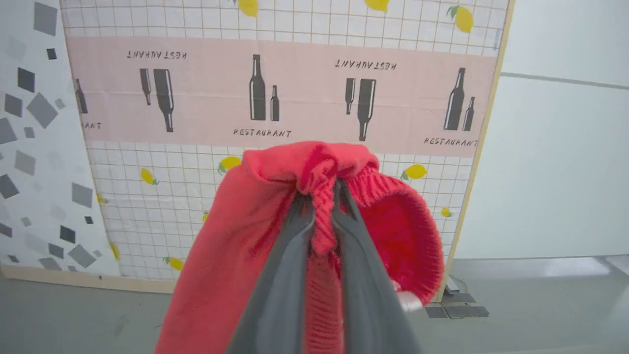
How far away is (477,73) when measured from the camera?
27.14 inches

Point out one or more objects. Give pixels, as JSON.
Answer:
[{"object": "garment", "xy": [236, 236]}]

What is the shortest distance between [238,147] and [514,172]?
1.093m

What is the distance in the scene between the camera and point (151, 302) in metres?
0.889

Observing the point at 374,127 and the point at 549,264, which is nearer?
the point at 374,127

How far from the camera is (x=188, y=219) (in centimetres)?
81.4

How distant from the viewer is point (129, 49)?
644mm

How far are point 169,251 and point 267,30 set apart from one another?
80.8 centimetres

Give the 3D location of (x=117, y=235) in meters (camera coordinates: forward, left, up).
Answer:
(0.832, 0.694, -0.240)

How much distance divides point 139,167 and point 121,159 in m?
0.058

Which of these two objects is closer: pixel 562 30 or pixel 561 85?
pixel 562 30

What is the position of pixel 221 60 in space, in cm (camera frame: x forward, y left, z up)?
(66.0, 25.3, 29.8)

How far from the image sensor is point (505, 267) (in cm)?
110.9

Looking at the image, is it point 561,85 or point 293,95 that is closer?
point 293,95

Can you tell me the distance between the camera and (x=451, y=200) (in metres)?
0.809

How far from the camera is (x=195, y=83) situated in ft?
2.221

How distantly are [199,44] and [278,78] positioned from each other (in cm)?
22.8

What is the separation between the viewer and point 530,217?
3.416 feet
